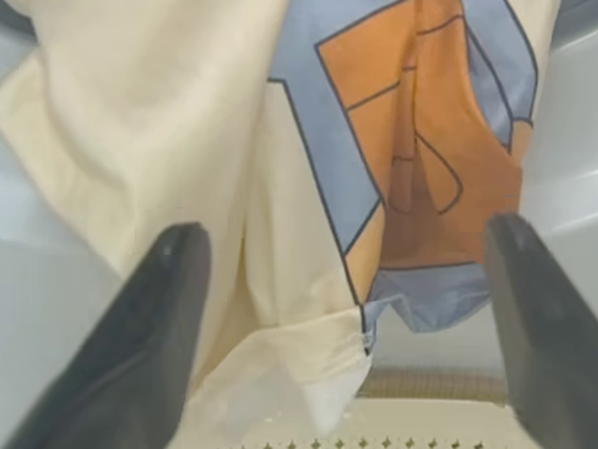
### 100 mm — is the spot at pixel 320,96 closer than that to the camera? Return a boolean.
false

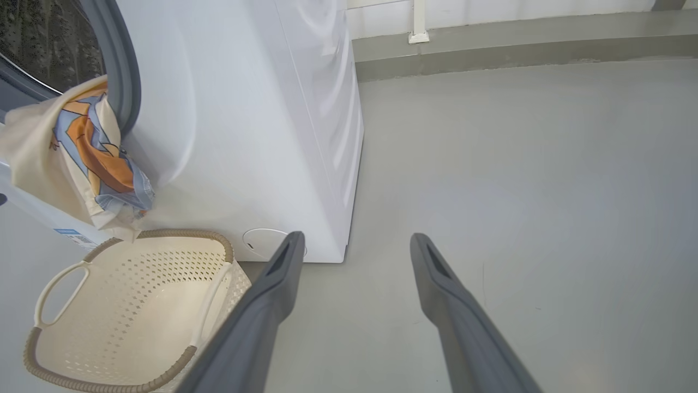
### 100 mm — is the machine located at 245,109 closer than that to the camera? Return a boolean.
false

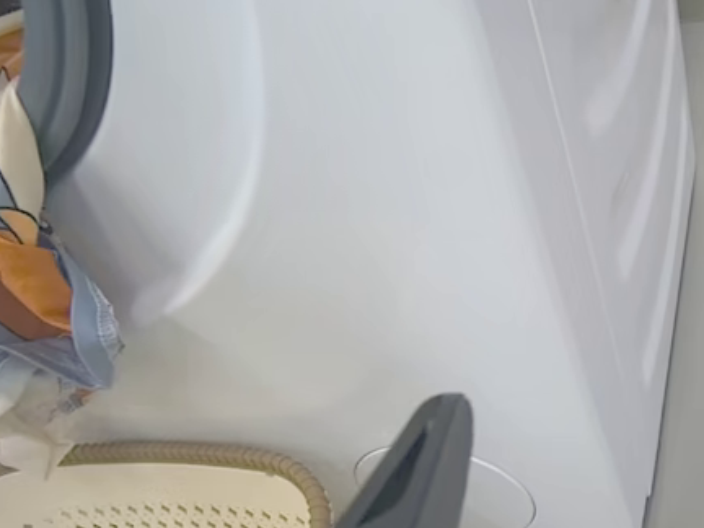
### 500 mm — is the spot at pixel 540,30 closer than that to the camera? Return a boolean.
true

